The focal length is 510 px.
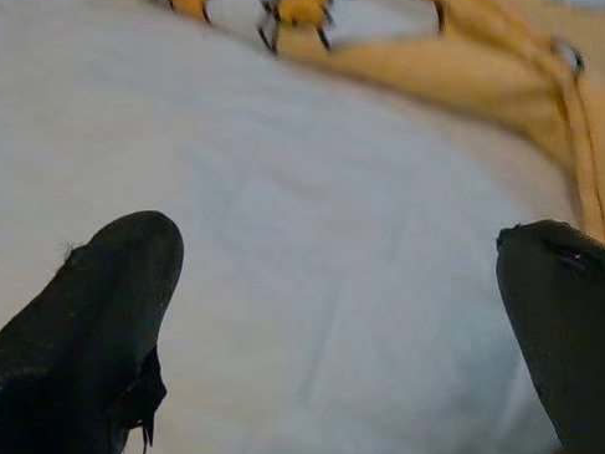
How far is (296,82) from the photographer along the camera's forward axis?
0.475 m

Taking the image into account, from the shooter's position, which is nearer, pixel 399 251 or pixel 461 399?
pixel 461 399

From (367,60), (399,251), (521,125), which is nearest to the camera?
(399,251)

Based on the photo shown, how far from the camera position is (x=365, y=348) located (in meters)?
0.308

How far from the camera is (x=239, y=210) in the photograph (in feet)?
1.218

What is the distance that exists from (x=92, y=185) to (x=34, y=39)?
0.277 metres

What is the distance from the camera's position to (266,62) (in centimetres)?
50.0

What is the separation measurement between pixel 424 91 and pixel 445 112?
0.026 metres

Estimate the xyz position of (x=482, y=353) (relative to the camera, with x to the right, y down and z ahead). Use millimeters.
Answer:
(112, 79, 320)

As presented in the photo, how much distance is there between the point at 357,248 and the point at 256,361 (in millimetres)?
103

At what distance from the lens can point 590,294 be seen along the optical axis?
0.241ft

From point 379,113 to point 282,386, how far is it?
25.2 cm

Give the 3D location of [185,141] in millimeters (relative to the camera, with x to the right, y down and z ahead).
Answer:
(-99, -72, 423)

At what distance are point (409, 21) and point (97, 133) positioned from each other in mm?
307

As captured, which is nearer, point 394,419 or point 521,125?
point 394,419

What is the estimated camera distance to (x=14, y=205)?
0.379 metres

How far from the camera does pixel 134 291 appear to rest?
79mm

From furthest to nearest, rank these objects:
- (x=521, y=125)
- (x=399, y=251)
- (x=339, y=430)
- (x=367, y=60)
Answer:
(x=367, y=60) > (x=521, y=125) > (x=399, y=251) > (x=339, y=430)

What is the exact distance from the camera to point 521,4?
0.547 meters

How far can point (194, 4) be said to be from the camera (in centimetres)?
55.8

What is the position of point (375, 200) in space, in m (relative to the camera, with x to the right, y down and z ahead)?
(0.054, -0.019, 0.376)

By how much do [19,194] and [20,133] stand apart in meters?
0.082

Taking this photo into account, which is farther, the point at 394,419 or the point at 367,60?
the point at 367,60
